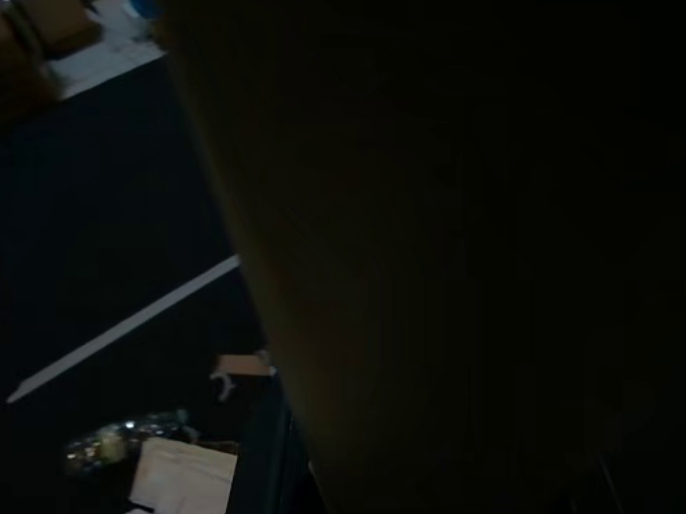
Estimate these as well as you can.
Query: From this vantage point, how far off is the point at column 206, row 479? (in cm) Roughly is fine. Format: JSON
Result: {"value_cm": 67}
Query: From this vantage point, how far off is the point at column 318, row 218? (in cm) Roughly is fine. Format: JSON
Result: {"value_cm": 5}
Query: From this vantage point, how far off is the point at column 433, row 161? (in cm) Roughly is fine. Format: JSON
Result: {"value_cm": 4}
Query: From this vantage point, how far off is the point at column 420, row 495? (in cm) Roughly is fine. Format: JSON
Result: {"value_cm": 6}
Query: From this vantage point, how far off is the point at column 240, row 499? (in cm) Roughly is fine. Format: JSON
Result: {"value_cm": 7}
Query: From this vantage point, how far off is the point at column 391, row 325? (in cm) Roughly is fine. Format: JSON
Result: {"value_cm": 5}
